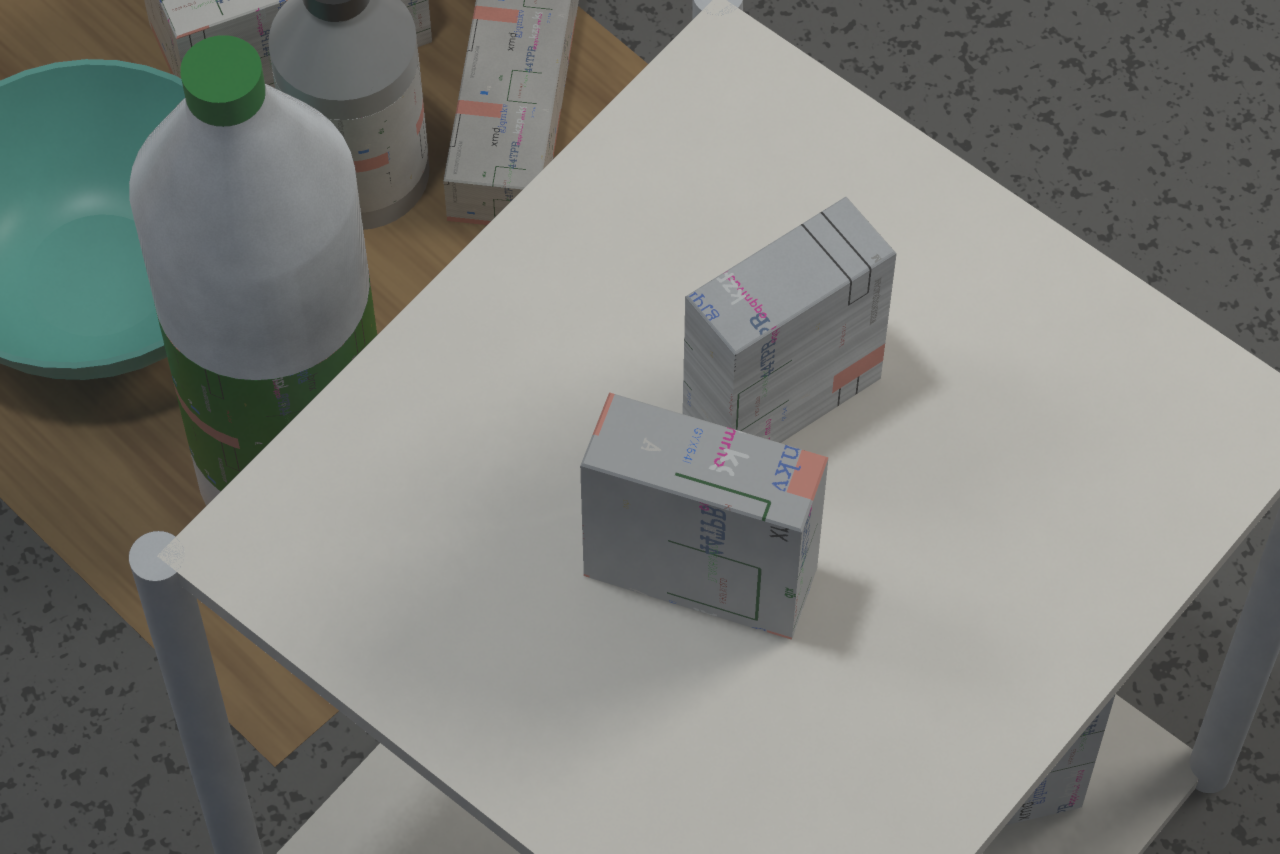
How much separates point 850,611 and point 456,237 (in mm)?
494

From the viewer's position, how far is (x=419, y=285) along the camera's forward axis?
62.52 inches

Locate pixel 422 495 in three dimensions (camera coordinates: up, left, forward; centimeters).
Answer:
(-2.3, 7.4, 117.7)

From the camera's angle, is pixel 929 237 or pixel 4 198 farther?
pixel 4 198

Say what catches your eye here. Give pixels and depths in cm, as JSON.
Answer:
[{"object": "box", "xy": [790, 327], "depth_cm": 111.7}, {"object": "bowl", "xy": [76, 218], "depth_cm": 160.0}]

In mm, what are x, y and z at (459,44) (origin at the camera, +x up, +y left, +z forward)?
(183, 87, 1652)

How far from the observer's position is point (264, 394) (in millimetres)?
1397

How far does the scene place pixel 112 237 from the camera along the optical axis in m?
1.596

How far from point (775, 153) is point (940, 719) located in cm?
22.8

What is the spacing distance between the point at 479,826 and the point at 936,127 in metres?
0.414

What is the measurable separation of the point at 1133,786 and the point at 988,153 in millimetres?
329

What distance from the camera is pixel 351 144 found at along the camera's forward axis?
60.58 inches

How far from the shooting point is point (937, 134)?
1628mm

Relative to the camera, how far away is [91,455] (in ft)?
5.071

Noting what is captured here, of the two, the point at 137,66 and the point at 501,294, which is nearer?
the point at 501,294

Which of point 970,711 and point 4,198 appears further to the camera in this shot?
point 4,198

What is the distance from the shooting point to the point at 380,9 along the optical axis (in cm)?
150.4

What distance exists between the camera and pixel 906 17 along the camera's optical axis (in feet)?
5.448
